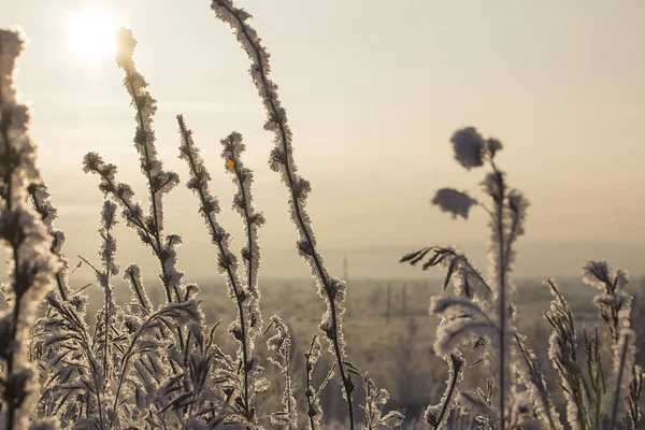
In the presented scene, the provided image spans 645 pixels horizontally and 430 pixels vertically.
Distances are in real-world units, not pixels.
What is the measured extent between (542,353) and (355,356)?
45.5 feet

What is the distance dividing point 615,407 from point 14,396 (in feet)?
5.52

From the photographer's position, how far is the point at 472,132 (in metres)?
2.10

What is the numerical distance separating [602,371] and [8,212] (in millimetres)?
1786

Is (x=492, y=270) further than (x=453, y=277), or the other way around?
(x=453, y=277)

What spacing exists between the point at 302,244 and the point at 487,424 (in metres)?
1.32

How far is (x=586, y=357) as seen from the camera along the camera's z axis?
7.57 feet

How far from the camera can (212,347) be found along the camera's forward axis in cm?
334

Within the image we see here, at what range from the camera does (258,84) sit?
413 centimetres

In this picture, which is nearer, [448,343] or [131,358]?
[448,343]

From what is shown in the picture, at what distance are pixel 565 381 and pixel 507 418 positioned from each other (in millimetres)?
266

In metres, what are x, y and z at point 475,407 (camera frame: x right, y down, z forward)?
(0.51, 0.64, 2.31)

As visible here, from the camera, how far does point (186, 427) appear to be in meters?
2.72

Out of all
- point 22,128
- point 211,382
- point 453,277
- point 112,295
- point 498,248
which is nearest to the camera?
point 22,128

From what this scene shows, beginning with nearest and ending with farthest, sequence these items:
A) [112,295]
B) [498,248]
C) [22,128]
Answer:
[22,128] < [498,248] < [112,295]

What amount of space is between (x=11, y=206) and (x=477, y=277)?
5.09 feet

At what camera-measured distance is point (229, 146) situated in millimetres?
4555

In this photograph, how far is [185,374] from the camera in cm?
276

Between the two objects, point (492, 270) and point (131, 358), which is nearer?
point (492, 270)

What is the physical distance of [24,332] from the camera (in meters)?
1.65

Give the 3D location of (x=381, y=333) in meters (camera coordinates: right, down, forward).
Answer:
(5.91, 11.99, 70.19)

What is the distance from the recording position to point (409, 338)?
6044cm

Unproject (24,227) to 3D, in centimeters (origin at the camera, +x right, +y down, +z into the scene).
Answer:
(-68, 3, 159)
